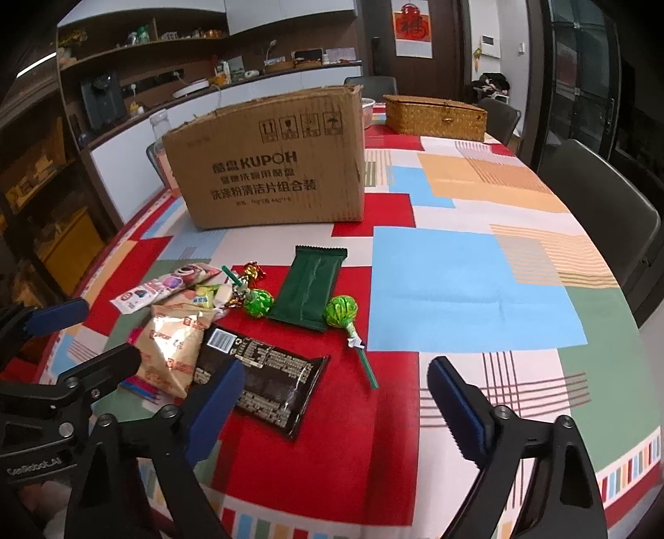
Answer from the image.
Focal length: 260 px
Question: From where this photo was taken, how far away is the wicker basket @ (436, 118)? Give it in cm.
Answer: 48.5

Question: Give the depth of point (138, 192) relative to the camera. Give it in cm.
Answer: 82.7

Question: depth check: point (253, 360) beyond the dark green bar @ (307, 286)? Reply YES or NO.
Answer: NO

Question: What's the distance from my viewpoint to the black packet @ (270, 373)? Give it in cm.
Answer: 16.2

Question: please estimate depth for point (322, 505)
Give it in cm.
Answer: 11.1

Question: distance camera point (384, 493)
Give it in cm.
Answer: 11.3

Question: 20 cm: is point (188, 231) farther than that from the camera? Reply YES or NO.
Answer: YES

